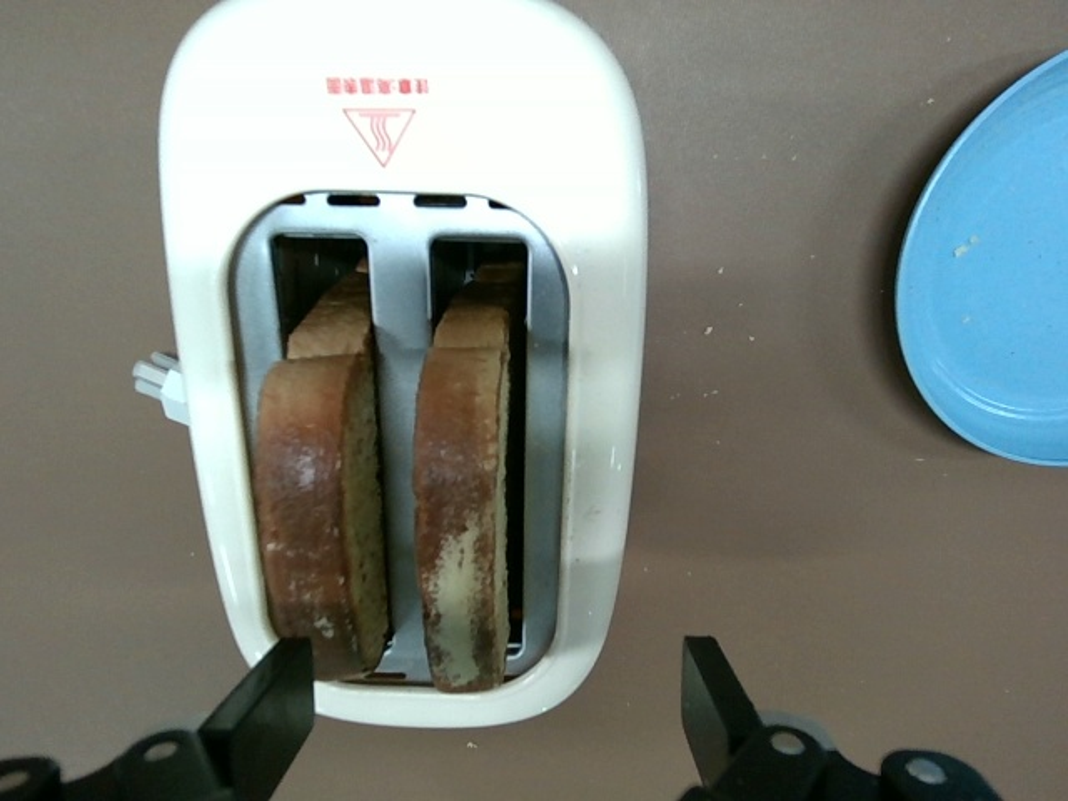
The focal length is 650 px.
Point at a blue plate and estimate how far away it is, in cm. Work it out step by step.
Pixel: (985, 257)
Edge pixels: (982, 114), (982, 446)
Size in the image = 446 - 114 = 332 px
Actual size ≈ 16.0 cm
Depth = focal length × actual size / size in the image = 650 × 16.0 / 332 = 31.3 cm
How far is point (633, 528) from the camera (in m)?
0.370
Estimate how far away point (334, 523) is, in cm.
14.9
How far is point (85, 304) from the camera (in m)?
0.334
